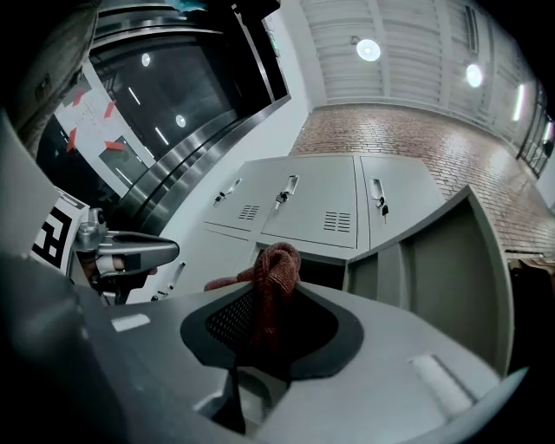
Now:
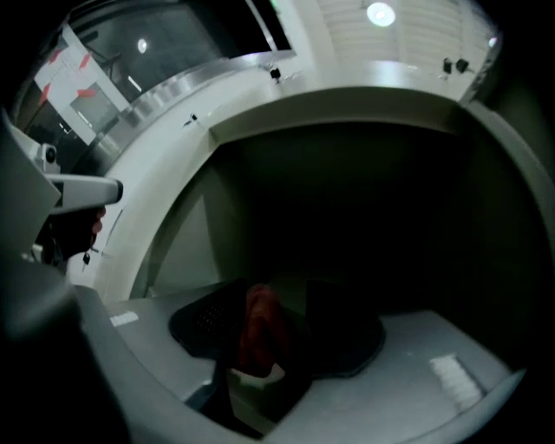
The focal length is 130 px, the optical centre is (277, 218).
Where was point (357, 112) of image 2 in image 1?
[315, 260]
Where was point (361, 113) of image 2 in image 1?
[316, 261]
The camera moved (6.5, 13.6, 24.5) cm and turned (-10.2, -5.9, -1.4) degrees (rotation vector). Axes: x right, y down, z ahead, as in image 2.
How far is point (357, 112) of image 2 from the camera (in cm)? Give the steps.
In image 1: (315, 260)
Lens distortion: too large to triangulate
Estimated depth ~ 7.6 cm
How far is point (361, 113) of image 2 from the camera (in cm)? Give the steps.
In image 1: (316, 261)
Lens distortion: too large to triangulate
Estimated depth ~ 7.5 cm
